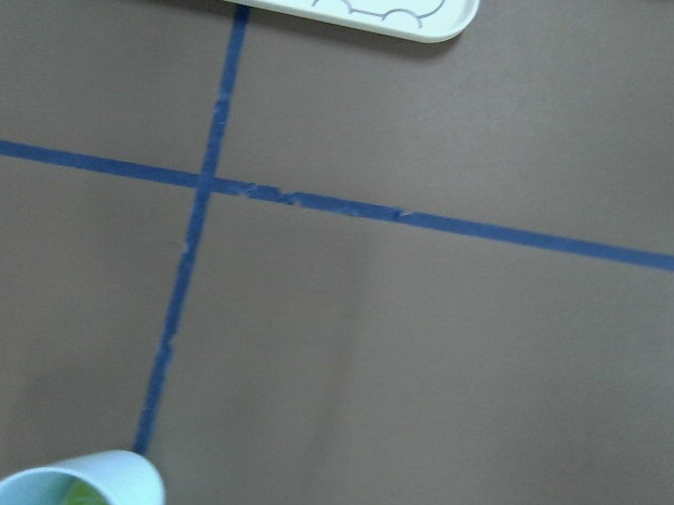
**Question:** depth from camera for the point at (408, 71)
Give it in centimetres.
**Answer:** It's about 34.6 centimetres away.

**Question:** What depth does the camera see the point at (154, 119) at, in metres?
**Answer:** That's 0.333 metres.

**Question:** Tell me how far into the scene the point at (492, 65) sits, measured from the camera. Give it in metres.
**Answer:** The point at (492, 65) sits about 0.350 metres away.

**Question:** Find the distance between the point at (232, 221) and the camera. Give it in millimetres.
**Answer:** Roughly 325 millimetres.

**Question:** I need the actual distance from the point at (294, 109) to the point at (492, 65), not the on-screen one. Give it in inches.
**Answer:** About 5.6 inches.

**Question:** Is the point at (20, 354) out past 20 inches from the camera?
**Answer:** No.

